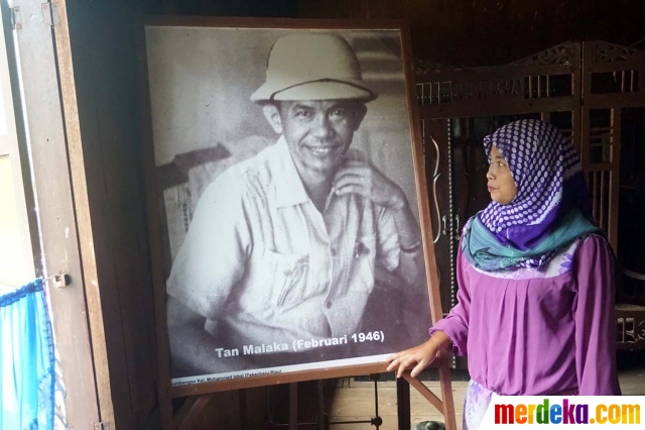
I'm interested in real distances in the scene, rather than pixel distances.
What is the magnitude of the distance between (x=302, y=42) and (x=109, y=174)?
1.83 ft

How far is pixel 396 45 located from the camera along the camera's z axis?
1270mm

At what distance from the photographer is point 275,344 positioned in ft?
3.98

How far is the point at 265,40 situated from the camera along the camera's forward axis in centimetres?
119

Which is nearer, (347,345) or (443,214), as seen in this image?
(347,345)

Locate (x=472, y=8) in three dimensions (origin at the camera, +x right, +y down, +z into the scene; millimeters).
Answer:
(822, -1132, 2709)

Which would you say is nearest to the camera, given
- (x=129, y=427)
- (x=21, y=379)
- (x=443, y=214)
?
(x=21, y=379)

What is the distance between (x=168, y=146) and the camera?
114 cm

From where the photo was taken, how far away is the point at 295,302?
1.23 metres

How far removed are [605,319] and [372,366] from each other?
0.54 m

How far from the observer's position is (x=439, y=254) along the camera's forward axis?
2535mm

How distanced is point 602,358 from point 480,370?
268 millimetres

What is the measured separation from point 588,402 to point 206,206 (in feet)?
3.15

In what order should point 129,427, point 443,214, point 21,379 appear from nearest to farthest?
1. point 21,379
2. point 129,427
3. point 443,214

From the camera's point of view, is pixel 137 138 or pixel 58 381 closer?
pixel 58 381

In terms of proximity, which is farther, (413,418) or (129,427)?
(413,418)

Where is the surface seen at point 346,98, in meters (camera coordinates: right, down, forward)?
(0.06, -0.29, 1.23)

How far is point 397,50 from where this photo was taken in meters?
1.27

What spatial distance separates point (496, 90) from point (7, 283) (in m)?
1.95

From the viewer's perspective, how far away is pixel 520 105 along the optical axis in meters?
2.18

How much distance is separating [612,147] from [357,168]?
5.13 ft

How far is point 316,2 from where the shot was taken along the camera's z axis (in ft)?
8.79

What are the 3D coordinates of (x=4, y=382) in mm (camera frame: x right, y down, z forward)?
(-620, 325, 961)
